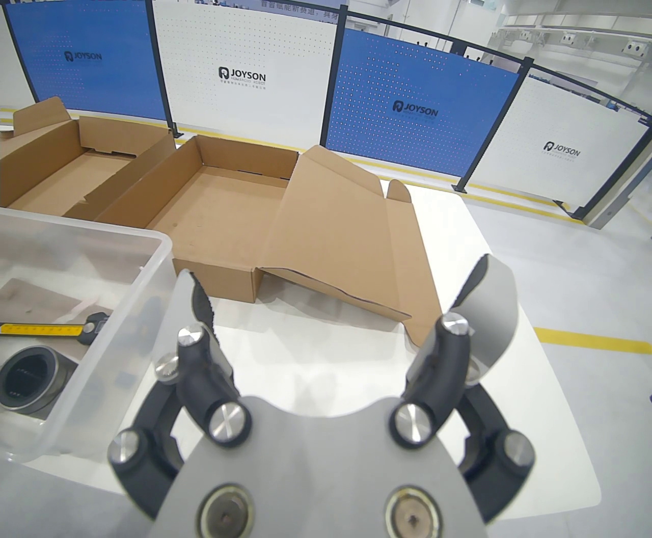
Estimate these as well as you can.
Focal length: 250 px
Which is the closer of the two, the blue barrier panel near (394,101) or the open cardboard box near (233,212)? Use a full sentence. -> The nearer to the camera, of the blue barrier panel near (394,101) and the open cardboard box near (233,212), is the open cardboard box.
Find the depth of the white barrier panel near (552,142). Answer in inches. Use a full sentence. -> From where the picture was taken, the white barrier panel near (552,142) is about 81.0 inches away.
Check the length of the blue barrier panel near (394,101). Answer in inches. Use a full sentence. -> The physical length of the blue barrier panel near (394,101) comes to roughly 55.1 inches.
